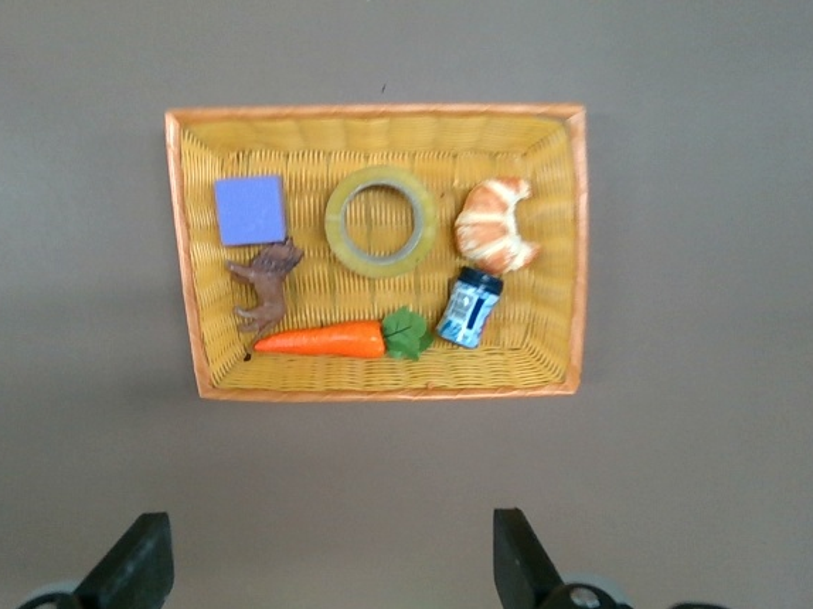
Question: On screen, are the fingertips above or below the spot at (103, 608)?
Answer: Above

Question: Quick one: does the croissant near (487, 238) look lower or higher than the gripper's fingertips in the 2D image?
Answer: Higher

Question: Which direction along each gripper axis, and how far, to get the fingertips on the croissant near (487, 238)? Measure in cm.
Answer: Right: 13.2 centimeters, up: 9.5 centimeters, forward: 39.4 centimeters

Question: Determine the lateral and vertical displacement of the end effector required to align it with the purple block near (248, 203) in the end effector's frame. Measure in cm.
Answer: Left: 10.0 centimeters, up: 12.7 centimeters

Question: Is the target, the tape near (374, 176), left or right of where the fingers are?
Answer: Right

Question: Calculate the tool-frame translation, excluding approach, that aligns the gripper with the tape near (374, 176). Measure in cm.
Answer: Right: 1.9 centimeters, up: 15.8 centimeters

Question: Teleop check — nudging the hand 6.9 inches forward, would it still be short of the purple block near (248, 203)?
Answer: Yes

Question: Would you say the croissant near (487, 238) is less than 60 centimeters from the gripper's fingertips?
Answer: Yes

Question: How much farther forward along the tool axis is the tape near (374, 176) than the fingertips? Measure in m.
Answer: 0.410 meters

